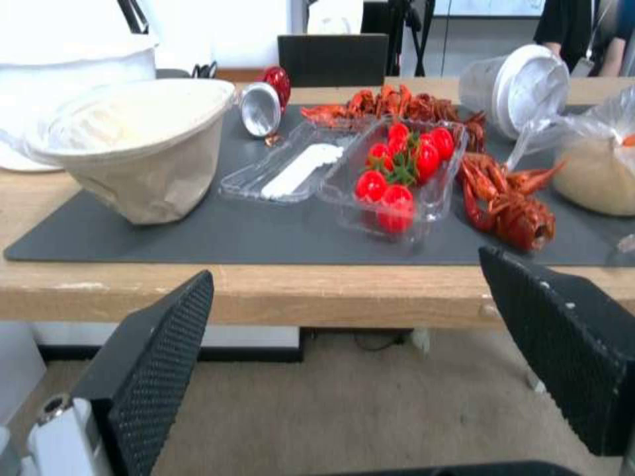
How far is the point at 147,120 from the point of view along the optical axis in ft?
1.157

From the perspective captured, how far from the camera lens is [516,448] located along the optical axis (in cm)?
95.5

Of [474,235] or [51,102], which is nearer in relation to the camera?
[474,235]

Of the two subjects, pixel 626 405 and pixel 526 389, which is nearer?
pixel 626 405

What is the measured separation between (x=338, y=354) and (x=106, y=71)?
102.2 cm

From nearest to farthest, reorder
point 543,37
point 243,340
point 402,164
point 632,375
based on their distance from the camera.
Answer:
point 632,375 < point 402,164 < point 243,340 < point 543,37

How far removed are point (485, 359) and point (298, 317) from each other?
117.4cm

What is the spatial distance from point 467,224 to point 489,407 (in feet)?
3.236

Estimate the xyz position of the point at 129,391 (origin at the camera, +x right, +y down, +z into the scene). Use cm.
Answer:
(-4.1, 2.5, 7.0)

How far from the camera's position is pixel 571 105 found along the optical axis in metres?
0.566

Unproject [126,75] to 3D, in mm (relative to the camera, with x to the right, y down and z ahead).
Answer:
(-219, -143, 368)

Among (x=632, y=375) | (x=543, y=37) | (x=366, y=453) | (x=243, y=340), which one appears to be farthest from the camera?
(x=543, y=37)

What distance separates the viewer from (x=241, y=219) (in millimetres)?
288

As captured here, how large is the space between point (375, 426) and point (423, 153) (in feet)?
2.816

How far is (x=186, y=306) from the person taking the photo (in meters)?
0.096

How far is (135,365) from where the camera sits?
73 millimetres

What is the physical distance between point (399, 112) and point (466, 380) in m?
0.934

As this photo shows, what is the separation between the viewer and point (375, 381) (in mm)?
1118

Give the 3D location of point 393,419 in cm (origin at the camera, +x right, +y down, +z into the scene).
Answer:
(24.9, 43.0, 102.3)

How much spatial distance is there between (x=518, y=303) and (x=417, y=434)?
3.370 ft

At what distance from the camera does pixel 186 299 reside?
0.096 metres

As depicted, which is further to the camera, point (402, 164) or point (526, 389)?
point (526, 389)

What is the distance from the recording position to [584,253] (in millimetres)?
241
